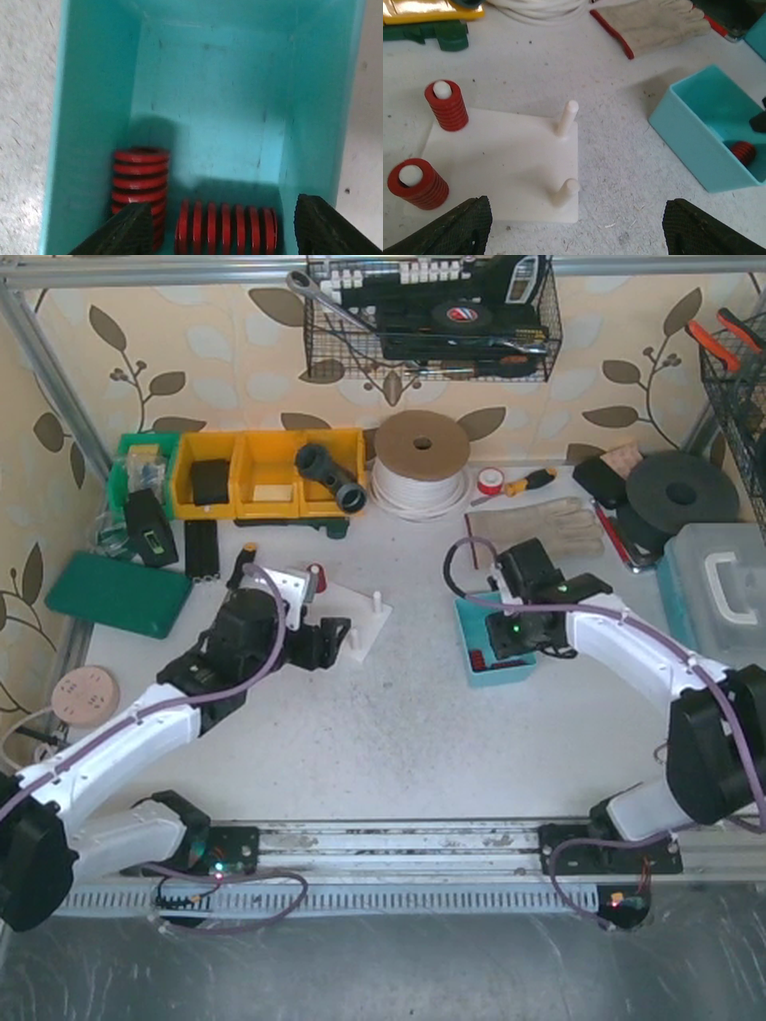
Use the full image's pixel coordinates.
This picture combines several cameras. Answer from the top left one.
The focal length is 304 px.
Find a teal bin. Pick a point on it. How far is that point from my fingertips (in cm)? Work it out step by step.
Where the fingertips would meet: at (218, 213), depth ~ 9.6 cm
Teal bin: at (211, 78), depth ~ 17.5 cm
Forward = object depth - fingertip depth = 17.5 - 9.6 = 7.9 cm
Right of the fingertips ~ -0.3 cm
Down from the fingertips ~ -5.0 cm
Distance = sqrt(forward**2 + right**2 + down**2) = sqrt(7.9**2 + (-0.3)**2 + (-5.0)**2) = 9.4 cm
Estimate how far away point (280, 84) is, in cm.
17.5
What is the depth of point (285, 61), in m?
0.174
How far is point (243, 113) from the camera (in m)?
0.176
